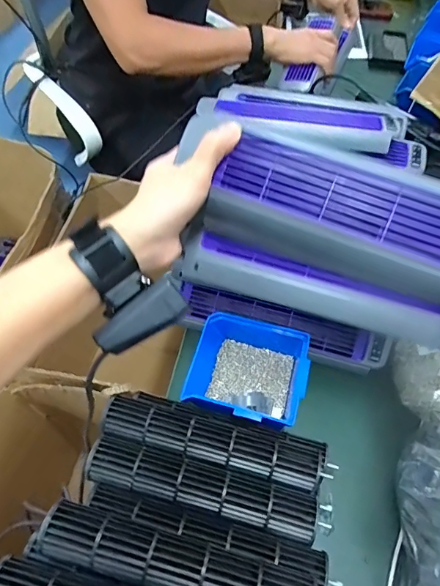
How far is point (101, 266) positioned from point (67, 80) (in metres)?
0.859

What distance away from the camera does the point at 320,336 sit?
55.2 cm

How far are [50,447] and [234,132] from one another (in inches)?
31.79

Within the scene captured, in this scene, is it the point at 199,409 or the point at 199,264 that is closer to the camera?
the point at 199,264

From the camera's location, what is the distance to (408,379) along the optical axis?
1.691 feet

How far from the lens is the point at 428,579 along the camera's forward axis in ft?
1.377

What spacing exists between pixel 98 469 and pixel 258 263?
25.0 centimetres

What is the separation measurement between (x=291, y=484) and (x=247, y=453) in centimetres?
5.0

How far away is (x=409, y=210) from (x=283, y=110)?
1.320 feet

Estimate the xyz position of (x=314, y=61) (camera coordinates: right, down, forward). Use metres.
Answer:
(0.175, -0.429, 0.794)

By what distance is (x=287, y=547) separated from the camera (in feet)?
1.264

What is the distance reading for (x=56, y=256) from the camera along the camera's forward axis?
29.0 centimetres

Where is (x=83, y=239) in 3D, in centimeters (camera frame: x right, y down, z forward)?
(-9.3, -3.6, 29.1)

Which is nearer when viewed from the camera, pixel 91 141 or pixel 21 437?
pixel 21 437

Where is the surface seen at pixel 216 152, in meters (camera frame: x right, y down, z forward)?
(-0.003, -0.108, 0.329)

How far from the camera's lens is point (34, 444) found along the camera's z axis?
85.9cm

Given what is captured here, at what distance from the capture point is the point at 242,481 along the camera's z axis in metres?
0.410

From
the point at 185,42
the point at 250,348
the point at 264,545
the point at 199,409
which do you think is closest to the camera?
the point at 264,545

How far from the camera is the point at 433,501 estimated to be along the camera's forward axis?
17.36 inches

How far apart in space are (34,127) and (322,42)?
1.095 m

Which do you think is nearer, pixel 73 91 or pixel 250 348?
pixel 250 348

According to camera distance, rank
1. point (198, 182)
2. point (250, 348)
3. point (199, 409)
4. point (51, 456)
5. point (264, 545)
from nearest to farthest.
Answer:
1. point (198, 182)
2. point (264, 545)
3. point (199, 409)
4. point (250, 348)
5. point (51, 456)

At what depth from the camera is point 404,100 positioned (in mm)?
808
